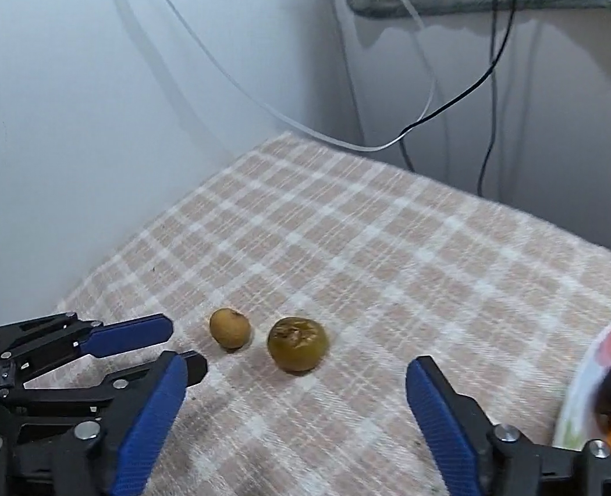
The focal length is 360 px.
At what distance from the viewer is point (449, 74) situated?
1.217 ft

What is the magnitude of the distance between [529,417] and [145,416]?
178mm

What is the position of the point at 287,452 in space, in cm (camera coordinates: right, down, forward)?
(-0.9, 10.9, 16.9)

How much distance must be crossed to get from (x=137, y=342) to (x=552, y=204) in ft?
1.498

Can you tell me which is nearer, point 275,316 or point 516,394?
point 516,394

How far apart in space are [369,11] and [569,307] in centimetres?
38.8

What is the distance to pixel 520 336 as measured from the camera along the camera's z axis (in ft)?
0.588

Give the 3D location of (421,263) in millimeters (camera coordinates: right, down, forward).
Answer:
(79, 10, 236)

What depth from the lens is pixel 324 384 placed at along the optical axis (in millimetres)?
195

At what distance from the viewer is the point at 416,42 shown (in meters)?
0.372

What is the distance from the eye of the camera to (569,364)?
0.156 m

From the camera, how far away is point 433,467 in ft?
0.473

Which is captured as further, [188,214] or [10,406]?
[188,214]

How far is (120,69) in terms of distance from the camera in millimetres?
288

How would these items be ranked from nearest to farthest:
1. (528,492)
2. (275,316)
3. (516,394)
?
(528,492)
(516,394)
(275,316)

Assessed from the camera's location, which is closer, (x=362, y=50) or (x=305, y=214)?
(x=305, y=214)

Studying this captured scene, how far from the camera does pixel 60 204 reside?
0.975ft

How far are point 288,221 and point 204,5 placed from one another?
260 millimetres

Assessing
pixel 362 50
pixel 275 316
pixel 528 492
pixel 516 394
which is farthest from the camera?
pixel 362 50

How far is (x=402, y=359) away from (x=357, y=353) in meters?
0.027

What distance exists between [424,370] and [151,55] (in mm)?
365

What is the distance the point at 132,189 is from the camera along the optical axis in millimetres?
349

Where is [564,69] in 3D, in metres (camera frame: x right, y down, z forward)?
(0.261, -0.183, 0.257)
